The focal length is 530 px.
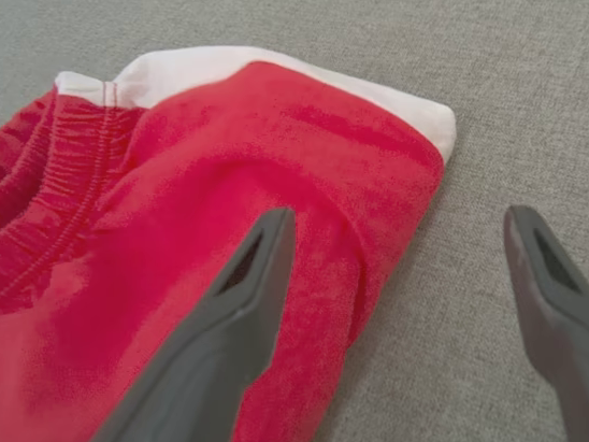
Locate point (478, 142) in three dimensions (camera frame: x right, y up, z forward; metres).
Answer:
(0.061, 0.026, 0.168)

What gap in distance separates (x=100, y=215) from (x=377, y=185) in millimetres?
85

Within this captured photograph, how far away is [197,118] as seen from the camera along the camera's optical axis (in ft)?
0.543

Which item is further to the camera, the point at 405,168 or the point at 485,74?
the point at 485,74

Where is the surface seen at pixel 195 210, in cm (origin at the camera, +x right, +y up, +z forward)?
(-2.7, 0.3, 15.7)

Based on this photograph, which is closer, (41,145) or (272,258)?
(272,258)

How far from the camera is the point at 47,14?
1.135 feet

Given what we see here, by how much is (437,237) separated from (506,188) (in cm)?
2.7

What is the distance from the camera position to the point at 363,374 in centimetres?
15.3

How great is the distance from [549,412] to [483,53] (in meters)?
0.127

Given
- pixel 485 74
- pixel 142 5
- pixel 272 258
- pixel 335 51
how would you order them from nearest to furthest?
pixel 272 258 < pixel 485 74 < pixel 335 51 < pixel 142 5

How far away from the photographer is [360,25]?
0.729ft

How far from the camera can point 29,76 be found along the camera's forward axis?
0.312 meters

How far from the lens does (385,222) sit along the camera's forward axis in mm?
144

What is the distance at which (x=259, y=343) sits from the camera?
8.9 cm

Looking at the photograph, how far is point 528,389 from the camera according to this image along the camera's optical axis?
0.131 metres

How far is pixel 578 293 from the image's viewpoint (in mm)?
78

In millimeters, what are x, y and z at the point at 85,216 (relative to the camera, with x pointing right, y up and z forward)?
(-61, 2, 176)

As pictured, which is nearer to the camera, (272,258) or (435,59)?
(272,258)

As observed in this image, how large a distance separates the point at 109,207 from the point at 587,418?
0.477ft

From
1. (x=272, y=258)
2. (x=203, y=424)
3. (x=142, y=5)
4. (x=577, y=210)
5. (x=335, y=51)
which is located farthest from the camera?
(x=142, y=5)

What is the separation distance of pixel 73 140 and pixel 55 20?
19.6cm
